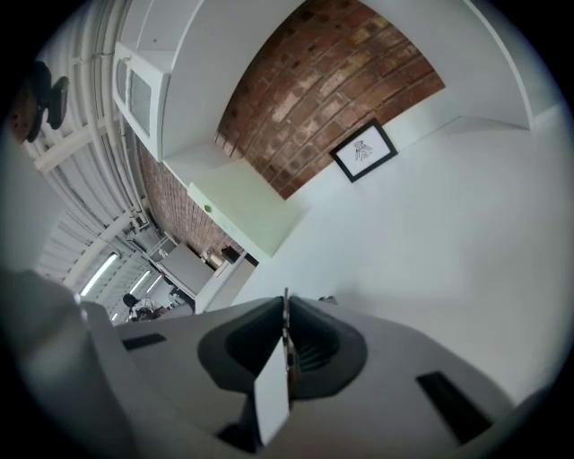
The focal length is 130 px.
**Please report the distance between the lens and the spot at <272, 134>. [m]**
Close to 0.457 meters.

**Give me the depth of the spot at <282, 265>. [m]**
Around 0.312 meters.

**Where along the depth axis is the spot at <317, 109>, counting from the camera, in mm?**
The spot at <317, 109> sits about 348 millimeters away.

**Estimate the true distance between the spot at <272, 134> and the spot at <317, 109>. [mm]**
I'd say 193 millimeters.

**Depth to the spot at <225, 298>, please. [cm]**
About 80.3 centimeters.

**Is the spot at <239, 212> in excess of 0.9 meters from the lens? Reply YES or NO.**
NO

